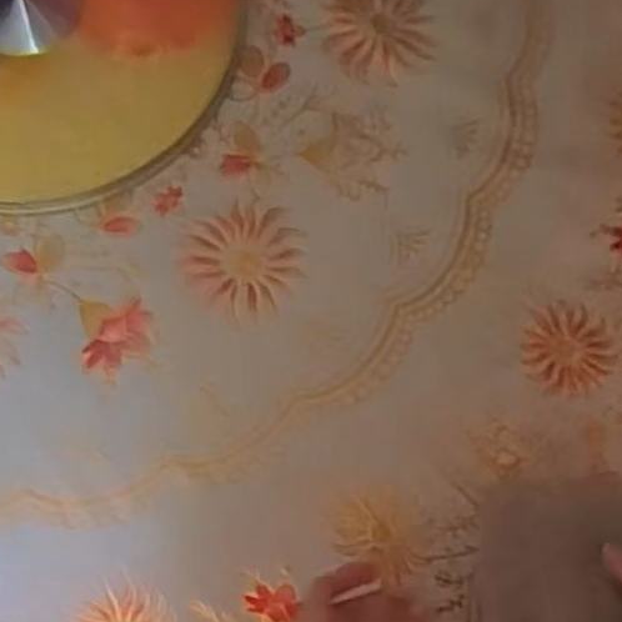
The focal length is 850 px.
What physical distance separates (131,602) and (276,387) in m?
0.19

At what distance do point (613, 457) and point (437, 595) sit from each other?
169 mm

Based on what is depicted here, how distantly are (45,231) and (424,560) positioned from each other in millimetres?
370

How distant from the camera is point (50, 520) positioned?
60.7 centimetres

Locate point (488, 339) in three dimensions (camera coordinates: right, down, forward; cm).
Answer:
(13.6, 2.3, 64.3)

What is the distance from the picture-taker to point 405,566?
60.5 centimetres

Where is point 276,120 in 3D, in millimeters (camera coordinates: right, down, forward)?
(-25, -143, 675)

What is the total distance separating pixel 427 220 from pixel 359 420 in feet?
0.54

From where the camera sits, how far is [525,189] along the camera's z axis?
0.67 metres

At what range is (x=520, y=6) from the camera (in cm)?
70.2

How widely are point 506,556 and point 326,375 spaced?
0.20m

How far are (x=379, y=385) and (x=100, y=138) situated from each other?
0.28 meters

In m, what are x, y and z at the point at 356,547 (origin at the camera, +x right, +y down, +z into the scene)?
(0.034, 0.174, 0.605)

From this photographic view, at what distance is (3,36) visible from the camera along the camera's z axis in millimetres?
663

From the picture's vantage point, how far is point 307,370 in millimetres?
638

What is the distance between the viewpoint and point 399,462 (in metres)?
0.62

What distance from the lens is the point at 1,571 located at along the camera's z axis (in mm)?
598

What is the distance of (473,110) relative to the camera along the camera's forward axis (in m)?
0.68
